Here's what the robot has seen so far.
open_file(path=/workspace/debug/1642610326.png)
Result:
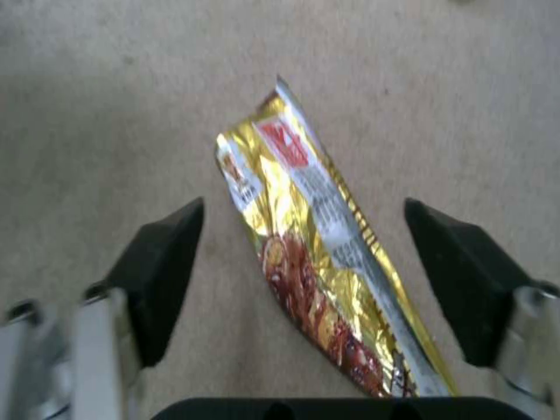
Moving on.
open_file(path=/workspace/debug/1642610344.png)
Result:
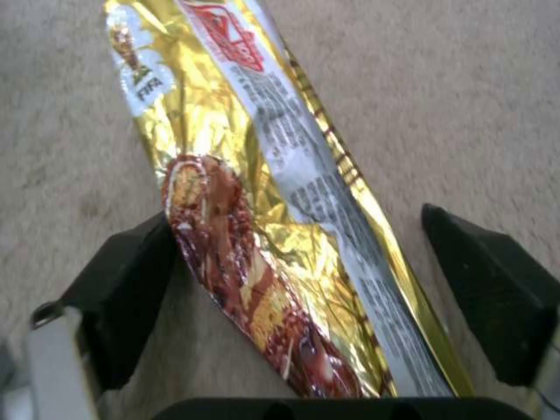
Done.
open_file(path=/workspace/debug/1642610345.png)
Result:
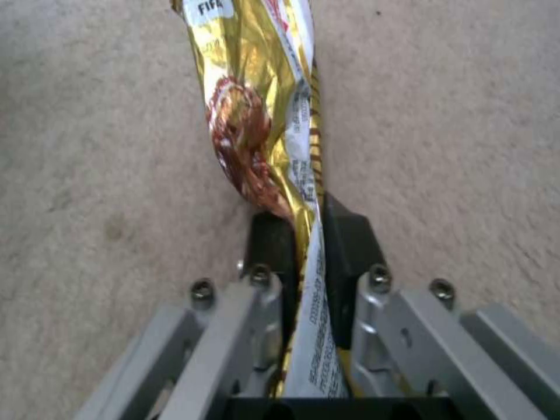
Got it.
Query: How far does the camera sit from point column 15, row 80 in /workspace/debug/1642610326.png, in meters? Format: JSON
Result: {"value_m": 0.161}
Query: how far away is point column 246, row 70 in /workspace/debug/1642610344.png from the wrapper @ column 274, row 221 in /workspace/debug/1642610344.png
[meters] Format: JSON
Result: {"value_m": 0.046}
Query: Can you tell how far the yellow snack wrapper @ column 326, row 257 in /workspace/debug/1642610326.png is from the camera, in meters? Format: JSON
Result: {"value_m": 0.154}
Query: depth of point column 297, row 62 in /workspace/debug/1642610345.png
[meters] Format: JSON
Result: {"value_m": 0.117}
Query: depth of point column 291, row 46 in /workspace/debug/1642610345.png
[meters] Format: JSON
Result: {"value_m": 0.117}
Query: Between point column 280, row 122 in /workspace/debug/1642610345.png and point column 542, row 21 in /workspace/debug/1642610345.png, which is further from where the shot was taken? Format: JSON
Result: {"value": "point column 542, row 21 in /workspace/debug/1642610345.png"}
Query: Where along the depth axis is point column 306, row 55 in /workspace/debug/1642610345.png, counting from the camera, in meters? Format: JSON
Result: {"value_m": 0.121}
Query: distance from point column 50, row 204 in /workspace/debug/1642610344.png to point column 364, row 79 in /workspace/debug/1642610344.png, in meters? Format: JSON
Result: {"value_m": 0.149}
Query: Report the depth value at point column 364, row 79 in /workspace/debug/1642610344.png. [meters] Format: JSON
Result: {"value_m": 0.144}
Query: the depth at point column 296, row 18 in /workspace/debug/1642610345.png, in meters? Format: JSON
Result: {"value_m": 0.121}
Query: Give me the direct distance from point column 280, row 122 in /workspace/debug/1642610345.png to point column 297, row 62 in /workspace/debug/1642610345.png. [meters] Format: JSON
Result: {"value_m": 0.020}
